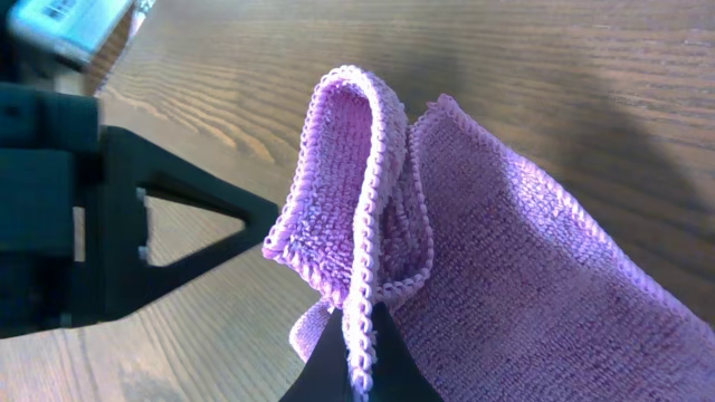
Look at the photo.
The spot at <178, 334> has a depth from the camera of 11.3 in.
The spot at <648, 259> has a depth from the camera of 5.8 in.
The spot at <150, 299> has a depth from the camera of 4.8 in.
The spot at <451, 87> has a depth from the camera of 9.0 in.
